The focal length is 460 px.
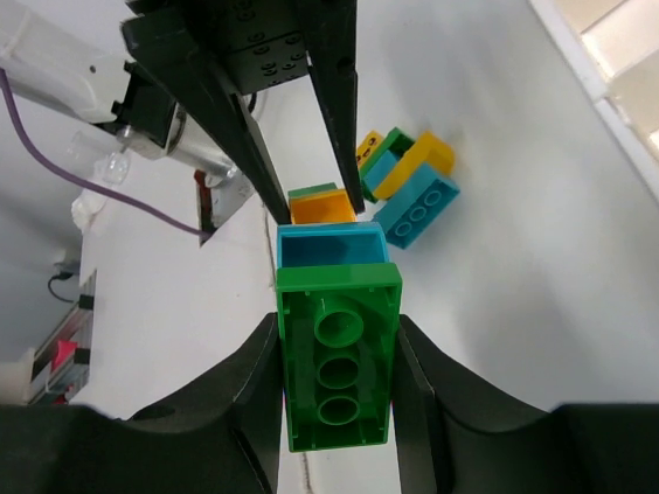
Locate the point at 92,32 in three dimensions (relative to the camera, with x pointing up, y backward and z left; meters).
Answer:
(0.367, -0.803, 0.403)

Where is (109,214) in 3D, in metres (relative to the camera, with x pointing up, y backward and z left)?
(0.065, -0.940, 0.443)

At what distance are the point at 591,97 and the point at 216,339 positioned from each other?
44.0cm

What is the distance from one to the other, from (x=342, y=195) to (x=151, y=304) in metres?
0.534

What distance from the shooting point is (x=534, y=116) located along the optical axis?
305 millimetres

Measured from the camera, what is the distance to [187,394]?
0.282 ft

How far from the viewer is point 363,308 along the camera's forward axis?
4.66 inches

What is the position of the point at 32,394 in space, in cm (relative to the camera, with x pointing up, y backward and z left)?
(-30.3, -95.0, 61.0)

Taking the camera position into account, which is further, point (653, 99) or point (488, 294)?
point (488, 294)

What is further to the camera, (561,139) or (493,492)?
(561,139)

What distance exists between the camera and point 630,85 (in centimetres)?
20.9

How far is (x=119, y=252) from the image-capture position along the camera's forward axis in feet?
2.738

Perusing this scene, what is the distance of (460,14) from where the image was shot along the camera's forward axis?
0.380m

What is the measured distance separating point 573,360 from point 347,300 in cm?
19.3

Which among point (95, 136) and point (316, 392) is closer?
point (316, 392)

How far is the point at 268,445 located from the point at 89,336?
86.1cm

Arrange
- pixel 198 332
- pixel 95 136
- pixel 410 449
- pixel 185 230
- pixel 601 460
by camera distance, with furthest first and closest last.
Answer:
1. pixel 95 136
2. pixel 185 230
3. pixel 198 332
4. pixel 410 449
5. pixel 601 460

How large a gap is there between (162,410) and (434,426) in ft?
0.147

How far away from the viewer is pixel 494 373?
279 millimetres

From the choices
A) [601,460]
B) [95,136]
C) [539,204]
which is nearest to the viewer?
[601,460]

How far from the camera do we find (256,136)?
221 millimetres

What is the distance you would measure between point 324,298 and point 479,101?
0.924 ft

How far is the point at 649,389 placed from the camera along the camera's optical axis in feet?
0.717
